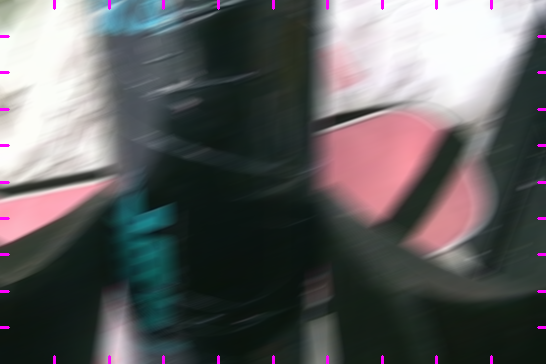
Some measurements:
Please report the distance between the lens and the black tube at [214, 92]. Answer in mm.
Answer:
98
